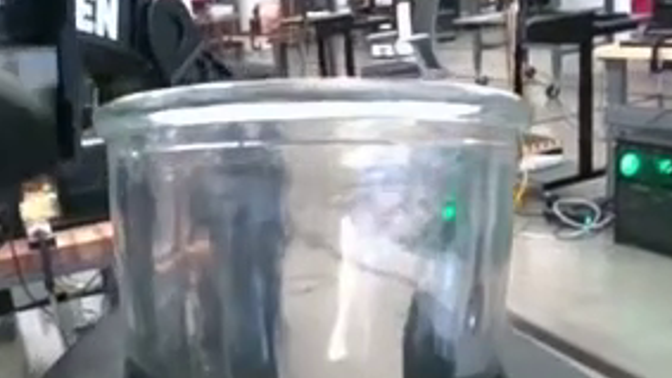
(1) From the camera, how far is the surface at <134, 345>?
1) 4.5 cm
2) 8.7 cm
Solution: 2
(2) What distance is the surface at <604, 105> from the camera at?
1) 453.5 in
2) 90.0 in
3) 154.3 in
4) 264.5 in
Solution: 3
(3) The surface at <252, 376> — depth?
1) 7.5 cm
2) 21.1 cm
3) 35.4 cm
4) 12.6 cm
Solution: 1
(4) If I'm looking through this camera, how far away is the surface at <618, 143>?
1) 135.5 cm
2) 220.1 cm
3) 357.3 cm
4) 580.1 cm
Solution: 3
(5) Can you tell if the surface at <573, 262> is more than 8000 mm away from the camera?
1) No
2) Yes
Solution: 1
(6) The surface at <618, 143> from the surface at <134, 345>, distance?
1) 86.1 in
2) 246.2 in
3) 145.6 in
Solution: 3
